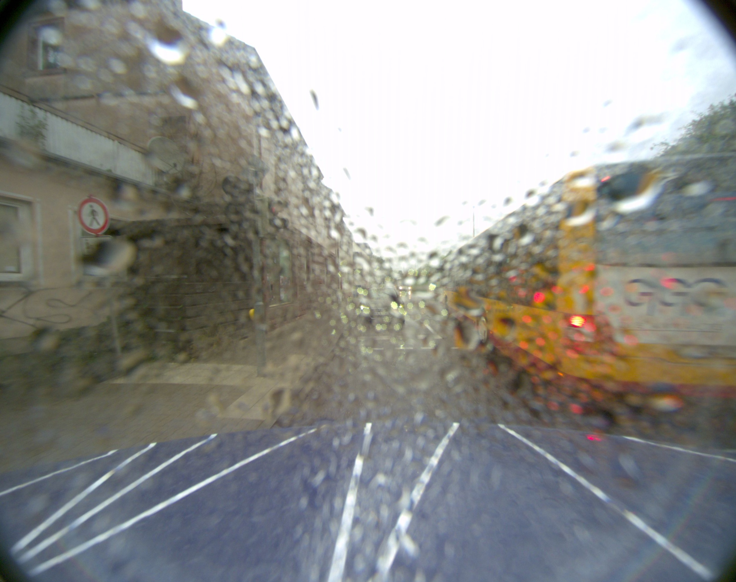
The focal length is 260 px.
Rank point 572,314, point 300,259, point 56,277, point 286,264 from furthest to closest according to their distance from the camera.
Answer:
point 300,259 → point 286,264 → point 56,277 → point 572,314

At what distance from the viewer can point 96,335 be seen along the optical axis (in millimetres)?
5000

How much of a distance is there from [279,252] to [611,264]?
9.07 meters

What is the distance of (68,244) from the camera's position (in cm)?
482

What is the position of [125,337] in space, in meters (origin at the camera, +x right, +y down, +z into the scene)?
(-5.13, 0.92, 5.44)

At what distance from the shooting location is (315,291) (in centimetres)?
1324

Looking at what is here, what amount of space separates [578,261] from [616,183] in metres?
0.68

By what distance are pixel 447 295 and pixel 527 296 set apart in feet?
25.6

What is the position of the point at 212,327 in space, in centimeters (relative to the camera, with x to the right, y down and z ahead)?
(-356, 77, 586)

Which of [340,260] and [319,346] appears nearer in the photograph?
[319,346]

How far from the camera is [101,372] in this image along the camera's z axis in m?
5.01

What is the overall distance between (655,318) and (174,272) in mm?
8854

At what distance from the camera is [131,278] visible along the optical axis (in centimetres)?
570

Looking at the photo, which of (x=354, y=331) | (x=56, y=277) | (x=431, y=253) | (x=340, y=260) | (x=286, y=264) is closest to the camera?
(x=56, y=277)

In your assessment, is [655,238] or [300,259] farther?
[300,259]

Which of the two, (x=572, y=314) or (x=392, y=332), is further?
(x=392, y=332)

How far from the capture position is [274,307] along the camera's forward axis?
8.97 meters

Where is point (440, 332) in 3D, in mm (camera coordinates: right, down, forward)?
(1875, 1023, 6797)

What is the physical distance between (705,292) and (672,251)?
40 cm

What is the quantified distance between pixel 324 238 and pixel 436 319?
9.12 metres

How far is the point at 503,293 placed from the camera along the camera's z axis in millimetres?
4533

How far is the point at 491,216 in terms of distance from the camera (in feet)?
17.6

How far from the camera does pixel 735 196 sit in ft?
6.64
